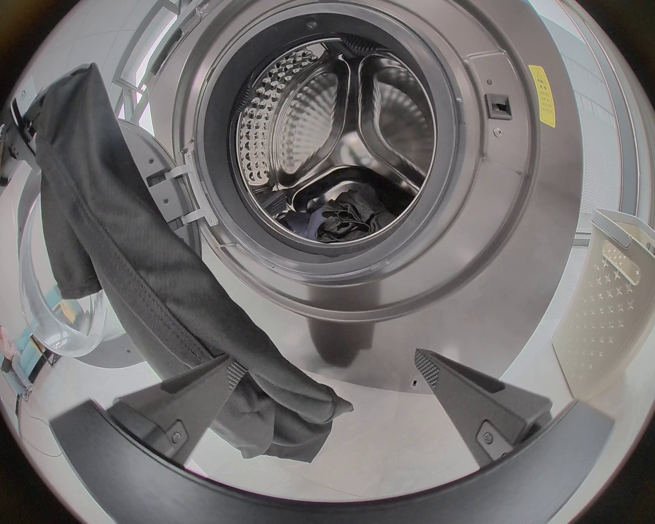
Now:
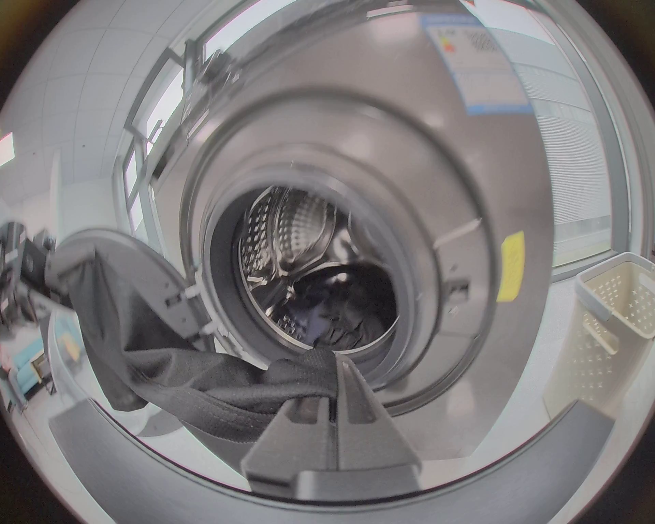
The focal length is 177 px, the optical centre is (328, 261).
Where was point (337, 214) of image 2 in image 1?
[346, 114]
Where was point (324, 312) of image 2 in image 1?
[329, 209]
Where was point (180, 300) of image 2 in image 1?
[165, 179]
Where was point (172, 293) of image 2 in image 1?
[156, 169]
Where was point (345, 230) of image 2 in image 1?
[354, 134]
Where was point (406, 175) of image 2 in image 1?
[429, 8]
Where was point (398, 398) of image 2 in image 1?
[430, 280]
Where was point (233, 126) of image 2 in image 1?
out of view
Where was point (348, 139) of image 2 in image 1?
out of view
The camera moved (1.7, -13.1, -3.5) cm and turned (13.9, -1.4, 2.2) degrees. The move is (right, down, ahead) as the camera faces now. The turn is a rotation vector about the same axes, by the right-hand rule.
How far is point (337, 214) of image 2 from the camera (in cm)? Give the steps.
Same point in image 1: (346, 114)
Lens distortion: too large to triangulate
Estimated depth ≈ 43.8 cm
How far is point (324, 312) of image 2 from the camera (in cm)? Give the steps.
Same point in image 1: (329, 209)
Lens distortion: small
Corrected for the turn = (329, 209) rotated by (-13.9, 1.4, -2.2) degrees = (332, 253)
Disparity in y = 253 - 312 = -59 px
Pixels from centre = 253 - 261 = -8 px
Depth = (focal length × move down - pixels from centre × move ahead) / disparity = (177 × (-13.1) - (-8) × (-3.5)) / (-59) = (-2318.7 - 28) / (-59) = -2346.7 / (-59) = 39.8 cm
